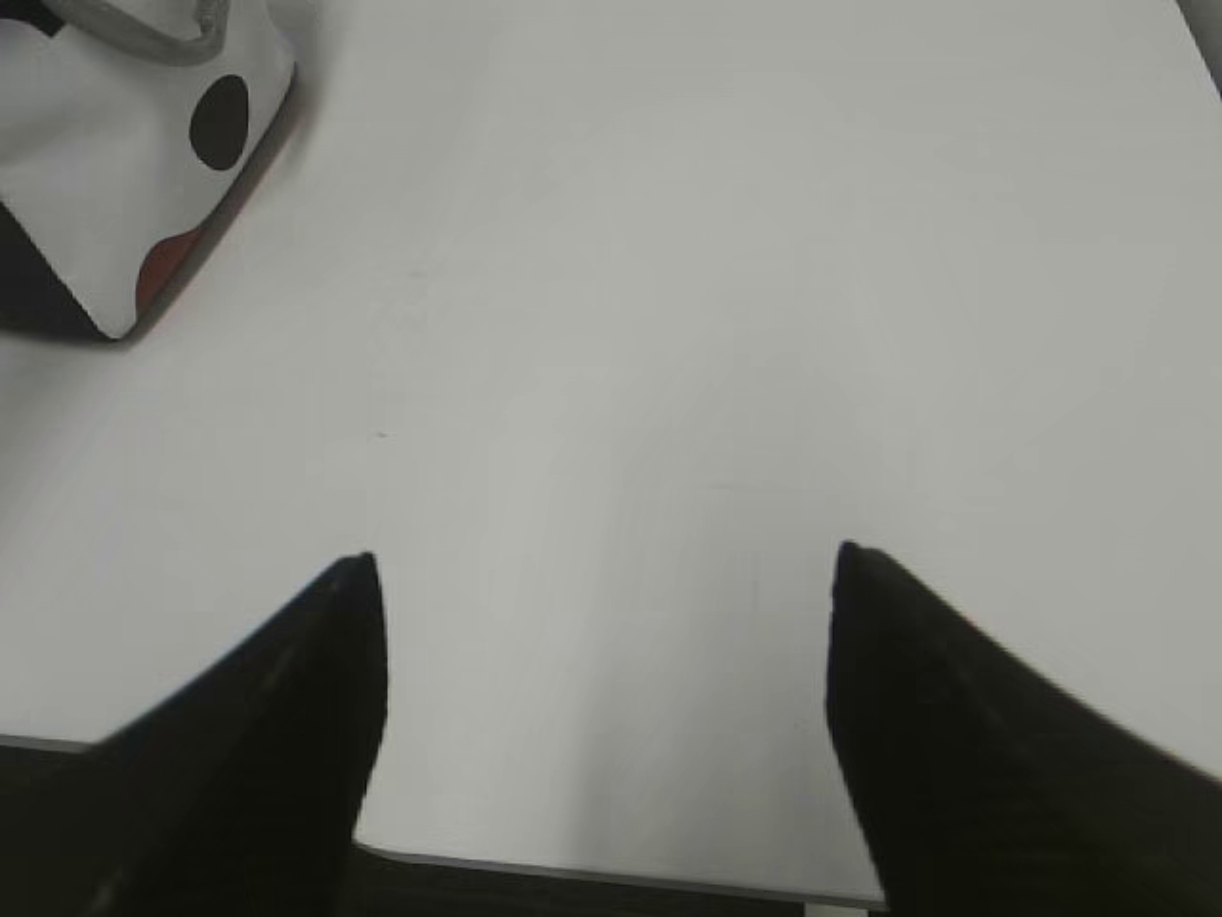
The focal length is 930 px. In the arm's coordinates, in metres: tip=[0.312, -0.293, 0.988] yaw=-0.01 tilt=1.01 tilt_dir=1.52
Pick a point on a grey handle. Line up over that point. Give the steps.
Grey handle: pixel (142, 37)
Where the gripper would land: (543, 877)
Offset right in the picture ≈ -0.178 m
Offset up in the picture ≈ 0.309 m
Picture right, in the arm's axes = (cos(yaw), sin(yaw)) = (cos(-0.01), sin(-0.01)) = (1.000, -0.010)
Picture up, in the arm's axes = (-sin(yaw), cos(yaw)) = (0.010, 1.000)
Move = offset right × picture right + offset up × picture up = -0.178 × (1.000, -0.010) + 0.309 × (0.010, 1.000) = (-0.175, 0.311) m
Goal = tip + move = (0.312, -0.293) + (-0.175, 0.311) = (0.137, 0.018) m
Length of the move = √((-0.175)² + 0.311²) = 0.357 m
Lined up already (within 0.02 m)? 0.357 ≥ 0.02, so no
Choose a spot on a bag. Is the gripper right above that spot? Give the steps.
Bag: pixel (134, 123)
Where the gripper would land: (543, 877)
Offset right in the picture ≈ -0.188 m
Offset up in the picture ≈ 0.294 m
Picture right, in the arm's axes = (cos(yaw), sin(yaw)) = (cos(-0.01), sin(-0.01)) = (1.000, -0.010)
Picture up, in the arm's axes = (-sin(yaw), cos(yaw)) = (0.010, 1.000)
Move = offset right × picture right + offset up × picture up = -0.188 × (1.000, -0.010) + 0.294 × (0.010, 1.000) = (-0.185, 0.296) m
Goal = tip + move = (0.312, -0.293) + (-0.185, 0.296) = (0.127, 0.003) m
Length of the move = √((-0.185)² + 0.296²) = 0.349 m
Lined up (within 0.02 m)? 0.349 ≥ 0.02, so no
